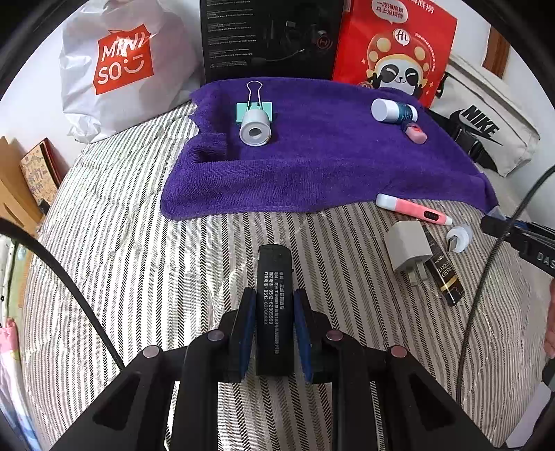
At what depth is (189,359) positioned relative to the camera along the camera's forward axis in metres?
0.060

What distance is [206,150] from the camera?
144 mm

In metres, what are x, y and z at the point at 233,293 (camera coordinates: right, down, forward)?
(-0.025, 0.033, 0.128)

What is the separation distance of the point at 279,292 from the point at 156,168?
176mm

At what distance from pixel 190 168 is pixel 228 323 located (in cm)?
10.2

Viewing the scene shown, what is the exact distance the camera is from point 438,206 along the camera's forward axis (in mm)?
176

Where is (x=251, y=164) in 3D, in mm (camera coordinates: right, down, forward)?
(-15, -49, 133)

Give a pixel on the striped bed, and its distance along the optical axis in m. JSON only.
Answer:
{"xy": [121, 260], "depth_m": 0.134}

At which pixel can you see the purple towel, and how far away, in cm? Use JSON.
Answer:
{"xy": [312, 163], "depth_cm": 13.6}

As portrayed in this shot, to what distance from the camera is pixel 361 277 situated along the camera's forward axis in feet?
0.445

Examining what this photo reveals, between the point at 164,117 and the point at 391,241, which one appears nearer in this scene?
the point at 391,241

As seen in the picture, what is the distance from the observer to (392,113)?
228 millimetres

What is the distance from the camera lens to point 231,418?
0.087m

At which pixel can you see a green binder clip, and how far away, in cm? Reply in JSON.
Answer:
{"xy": [259, 105], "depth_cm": 20.9}

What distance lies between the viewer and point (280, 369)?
98mm

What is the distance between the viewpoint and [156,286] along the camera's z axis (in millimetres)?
127

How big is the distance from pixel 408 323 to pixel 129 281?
0.200m

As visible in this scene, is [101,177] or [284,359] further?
[101,177]

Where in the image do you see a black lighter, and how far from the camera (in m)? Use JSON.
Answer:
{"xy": [274, 295], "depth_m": 0.115}

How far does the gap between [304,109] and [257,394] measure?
0.305 meters

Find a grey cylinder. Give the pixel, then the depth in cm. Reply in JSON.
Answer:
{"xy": [256, 127], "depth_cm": 17.7}
